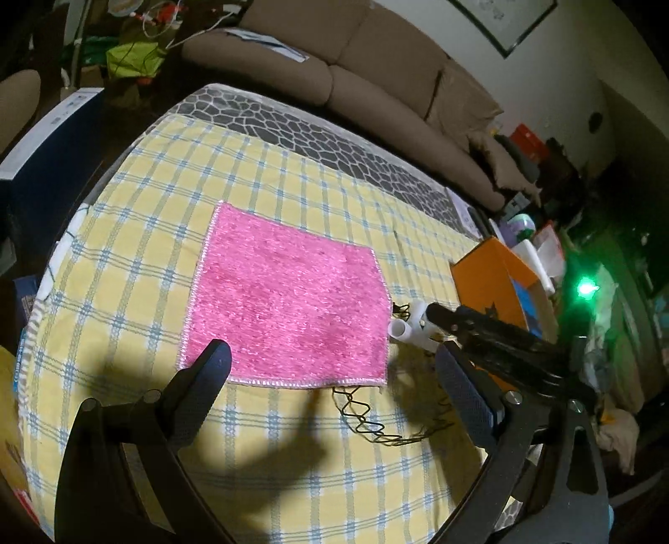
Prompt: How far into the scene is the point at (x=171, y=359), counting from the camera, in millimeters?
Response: Around 136 mm

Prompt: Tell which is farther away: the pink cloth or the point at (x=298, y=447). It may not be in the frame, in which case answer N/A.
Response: The pink cloth

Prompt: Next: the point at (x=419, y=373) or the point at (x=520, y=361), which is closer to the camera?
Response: The point at (x=520, y=361)

